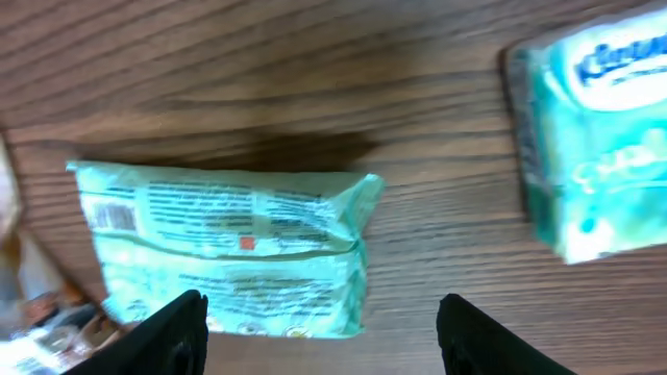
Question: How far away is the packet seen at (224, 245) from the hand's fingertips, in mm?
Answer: about 54 mm

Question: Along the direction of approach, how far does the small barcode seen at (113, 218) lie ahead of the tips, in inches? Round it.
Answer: about 2 in

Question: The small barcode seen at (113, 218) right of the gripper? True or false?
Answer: false

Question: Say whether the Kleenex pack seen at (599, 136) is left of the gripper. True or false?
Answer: false

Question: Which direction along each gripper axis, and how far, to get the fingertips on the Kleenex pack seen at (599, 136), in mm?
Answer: right: 80 mm; up: 43 mm; forward: 25 mm

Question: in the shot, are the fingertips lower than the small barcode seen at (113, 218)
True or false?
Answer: true

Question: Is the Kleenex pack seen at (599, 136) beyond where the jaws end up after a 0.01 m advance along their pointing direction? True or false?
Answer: true

